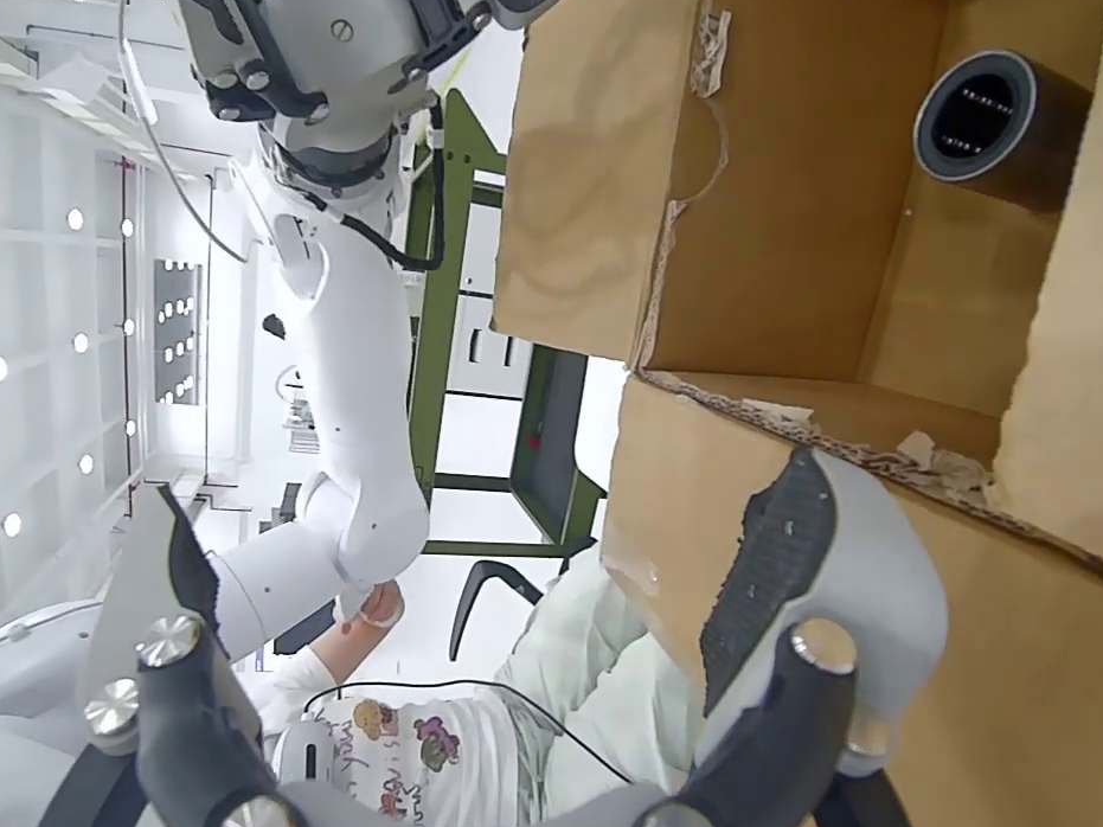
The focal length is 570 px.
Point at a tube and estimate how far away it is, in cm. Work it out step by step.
Location: (983, 124)
Endpoints: (979, 193), (1024, 56)
Size in the image = √((1024 - 979)² + (193 - 56)²) = 144 px
Real size ≈ 5.0 cm
Depth = focal length × real size / size in the image = 570 × 5.0 / 144 = 19.8 cm
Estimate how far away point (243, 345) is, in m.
6.51
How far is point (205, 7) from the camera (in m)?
0.17
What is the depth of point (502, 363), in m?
1.96
